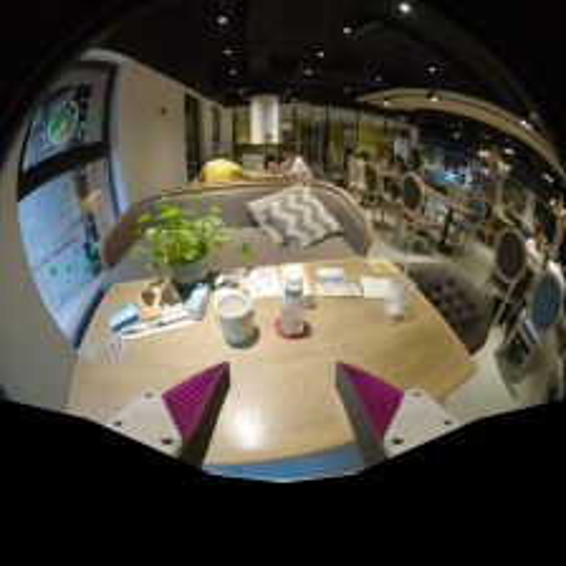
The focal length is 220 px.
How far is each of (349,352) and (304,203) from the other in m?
1.158

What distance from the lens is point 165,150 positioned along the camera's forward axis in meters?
2.138

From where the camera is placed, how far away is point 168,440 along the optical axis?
0.203ft

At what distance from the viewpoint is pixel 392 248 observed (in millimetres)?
2586

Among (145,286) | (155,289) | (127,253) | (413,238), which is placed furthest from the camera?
(413,238)

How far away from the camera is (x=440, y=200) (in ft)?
7.322

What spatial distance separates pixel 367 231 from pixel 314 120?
5542mm

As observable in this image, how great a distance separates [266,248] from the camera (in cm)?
134.4

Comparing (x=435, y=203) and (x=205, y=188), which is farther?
(x=435, y=203)

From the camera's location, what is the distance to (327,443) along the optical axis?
1.058 feet

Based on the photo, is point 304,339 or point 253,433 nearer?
point 253,433

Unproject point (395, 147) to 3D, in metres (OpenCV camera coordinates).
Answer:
(3.491, -4.192, 5.254)

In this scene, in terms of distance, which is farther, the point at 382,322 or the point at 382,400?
the point at 382,322

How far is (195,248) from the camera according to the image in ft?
1.895

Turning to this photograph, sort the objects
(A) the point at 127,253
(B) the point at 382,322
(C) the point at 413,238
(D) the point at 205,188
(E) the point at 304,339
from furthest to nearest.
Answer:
(C) the point at 413,238
(D) the point at 205,188
(A) the point at 127,253
(B) the point at 382,322
(E) the point at 304,339

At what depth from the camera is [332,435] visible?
1.100 feet

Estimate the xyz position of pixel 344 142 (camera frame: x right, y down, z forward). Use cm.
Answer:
(176.9, -401.5, 525.5)

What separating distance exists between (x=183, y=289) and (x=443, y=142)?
23.584 ft

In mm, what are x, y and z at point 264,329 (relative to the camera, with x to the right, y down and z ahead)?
(-50, 122, 560)

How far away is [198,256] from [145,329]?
0.891 ft

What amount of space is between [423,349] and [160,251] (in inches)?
31.00

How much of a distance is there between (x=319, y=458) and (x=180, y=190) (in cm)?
191.9

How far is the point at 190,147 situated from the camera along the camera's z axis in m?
3.360
